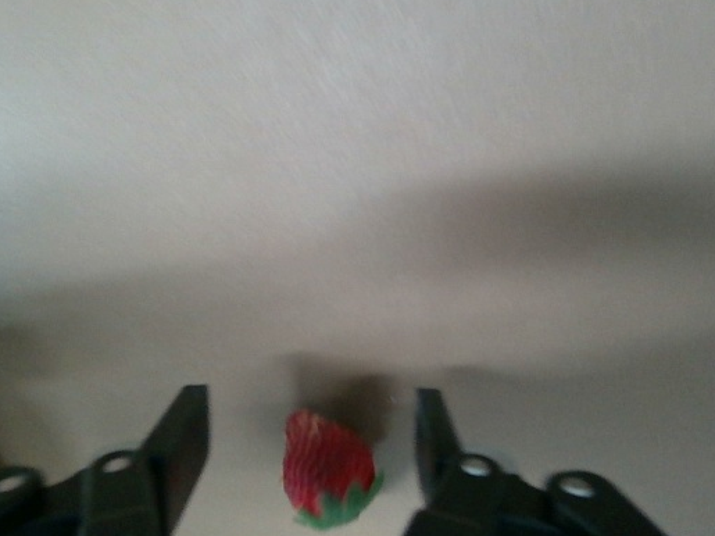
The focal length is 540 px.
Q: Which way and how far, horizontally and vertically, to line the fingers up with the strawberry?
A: Right: 0.4 cm; down: 2.1 cm
